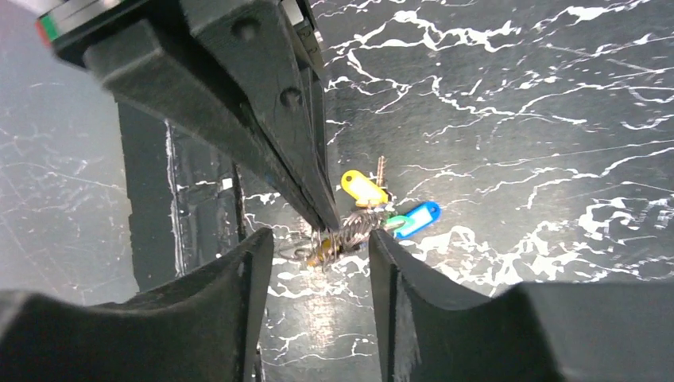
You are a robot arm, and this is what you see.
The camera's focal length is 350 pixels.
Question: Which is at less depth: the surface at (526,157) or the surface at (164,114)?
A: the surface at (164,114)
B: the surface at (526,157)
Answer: A

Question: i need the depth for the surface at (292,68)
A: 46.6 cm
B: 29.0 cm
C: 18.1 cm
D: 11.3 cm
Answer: D

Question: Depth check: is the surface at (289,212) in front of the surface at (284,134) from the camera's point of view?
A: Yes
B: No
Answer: B

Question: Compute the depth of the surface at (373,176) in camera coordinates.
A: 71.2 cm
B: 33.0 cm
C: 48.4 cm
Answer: B

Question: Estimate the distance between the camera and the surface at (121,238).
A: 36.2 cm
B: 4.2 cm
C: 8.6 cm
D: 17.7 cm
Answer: A

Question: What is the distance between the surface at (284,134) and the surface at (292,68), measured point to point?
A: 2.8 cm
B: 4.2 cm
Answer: A

